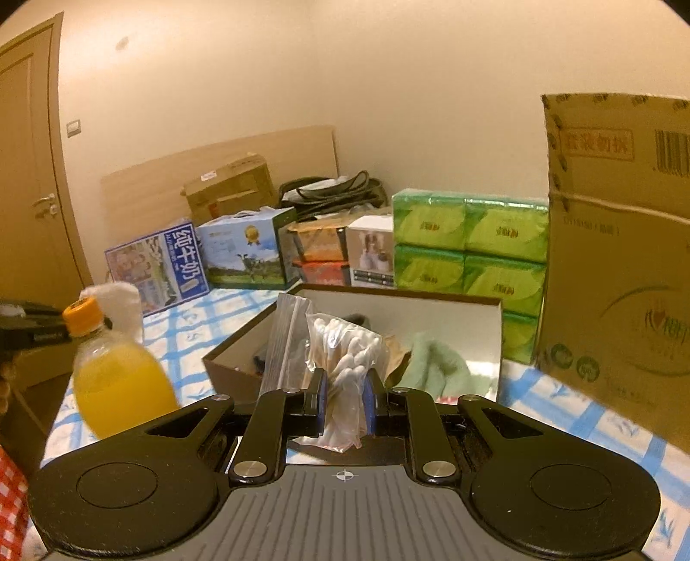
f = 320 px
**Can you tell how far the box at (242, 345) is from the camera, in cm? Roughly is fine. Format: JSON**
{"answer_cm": 44}

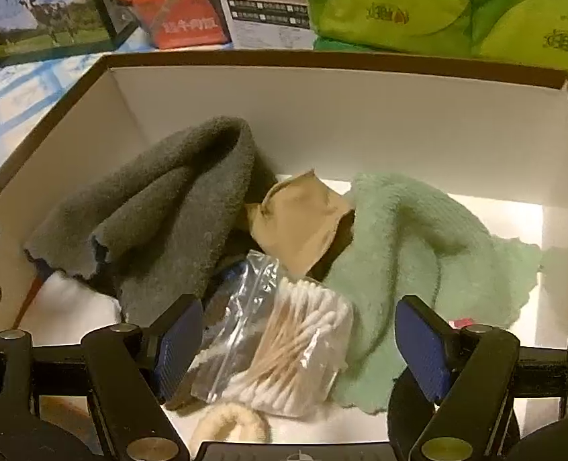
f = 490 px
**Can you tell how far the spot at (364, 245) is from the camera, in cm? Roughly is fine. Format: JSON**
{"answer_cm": 26}

